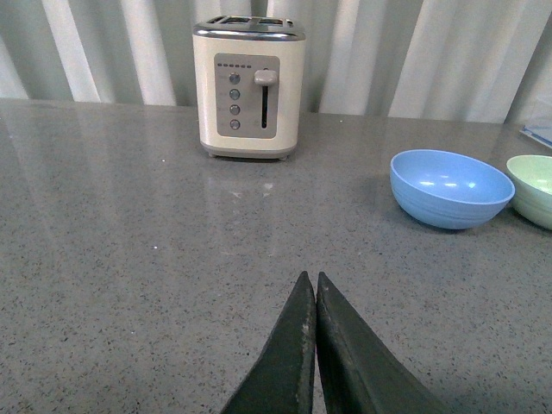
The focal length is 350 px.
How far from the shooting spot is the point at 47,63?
0.73 m

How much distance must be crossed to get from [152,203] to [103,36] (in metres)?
0.48

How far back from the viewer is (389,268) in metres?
0.34

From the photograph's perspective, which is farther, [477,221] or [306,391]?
[477,221]

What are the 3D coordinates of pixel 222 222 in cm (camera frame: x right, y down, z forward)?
(-6.0, 1.2, 39.1)

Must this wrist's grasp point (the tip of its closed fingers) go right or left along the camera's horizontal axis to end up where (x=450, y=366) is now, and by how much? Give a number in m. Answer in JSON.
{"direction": "right", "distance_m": 0.117}

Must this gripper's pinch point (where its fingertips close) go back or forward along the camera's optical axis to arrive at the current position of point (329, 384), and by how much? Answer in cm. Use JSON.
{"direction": "back", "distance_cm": 2.1}

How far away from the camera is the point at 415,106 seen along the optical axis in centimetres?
75.9

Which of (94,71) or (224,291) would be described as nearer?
(224,291)

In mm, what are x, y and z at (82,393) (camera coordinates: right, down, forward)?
(-124, 116, 219)

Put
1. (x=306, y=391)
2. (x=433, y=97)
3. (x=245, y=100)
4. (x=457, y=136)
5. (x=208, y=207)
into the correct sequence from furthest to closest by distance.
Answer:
(x=433, y=97) → (x=457, y=136) → (x=245, y=100) → (x=208, y=207) → (x=306, y=391)

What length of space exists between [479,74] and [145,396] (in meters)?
0.83

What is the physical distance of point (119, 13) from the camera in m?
0.66

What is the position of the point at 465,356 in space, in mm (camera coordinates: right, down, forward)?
(141, 108, 254)

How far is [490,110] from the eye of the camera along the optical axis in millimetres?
758

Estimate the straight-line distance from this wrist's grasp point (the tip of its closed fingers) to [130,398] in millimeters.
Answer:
182

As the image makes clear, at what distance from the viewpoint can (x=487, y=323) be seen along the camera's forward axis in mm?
281

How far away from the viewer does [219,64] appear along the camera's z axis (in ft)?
1.44

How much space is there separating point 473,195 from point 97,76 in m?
0.74

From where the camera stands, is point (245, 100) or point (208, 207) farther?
point (245, 100)

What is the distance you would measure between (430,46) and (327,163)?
1.211 feet

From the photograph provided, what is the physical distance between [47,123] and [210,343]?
2.009 ft

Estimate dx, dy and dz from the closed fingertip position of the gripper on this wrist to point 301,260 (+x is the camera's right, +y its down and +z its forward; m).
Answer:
(0.016, 0.026, 0.239)

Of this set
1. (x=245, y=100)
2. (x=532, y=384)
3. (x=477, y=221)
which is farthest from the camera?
(x=245, y=100)

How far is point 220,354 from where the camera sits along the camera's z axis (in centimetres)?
24.6

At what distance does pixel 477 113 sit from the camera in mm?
761
